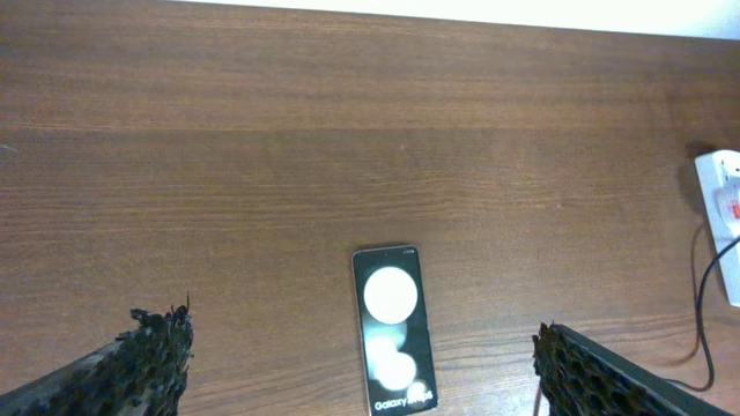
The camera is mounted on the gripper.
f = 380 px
**I need the approach-axis distance from the fingertips to the phone. Answer in centimetres.**
21.9 cm in the pointing direction.

**Am I to the right of the phone, meaning I should slide left? (Y/N)**
N

